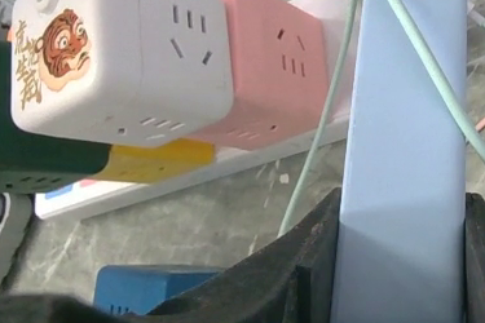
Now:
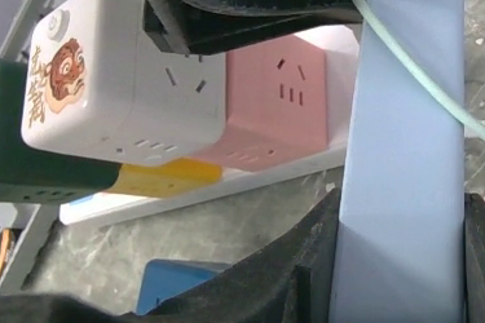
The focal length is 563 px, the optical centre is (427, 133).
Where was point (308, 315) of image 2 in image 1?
on the gripper
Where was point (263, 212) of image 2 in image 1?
[219, 210]
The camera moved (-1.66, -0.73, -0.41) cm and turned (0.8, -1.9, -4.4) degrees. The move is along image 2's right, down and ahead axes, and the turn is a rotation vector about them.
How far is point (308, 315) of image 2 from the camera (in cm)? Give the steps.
Same point in image 1: it moves with the camera, so can't triangulate
Depth ≈ 9.8 cm
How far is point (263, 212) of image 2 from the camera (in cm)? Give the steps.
Same point in image 1: (219, 210)
Lens distortion: small
With the camera's turn undone = (219, 210) rotated by (-0.8, 1.9, 4.4) degrees = (234, 202)
Disparity in x = 234 - 263 = -29 px
Pixels from centre = 234 - 427 = -193 px
Depth = (focal length × move right - pixels from centre × move ahead) / disparity = (563 × (-1.66) - (-193) × (-0.41)) / (-29) = (-934.58 - 79.13) / (-29) = -1013.71 / (-29) = 35.0 cm
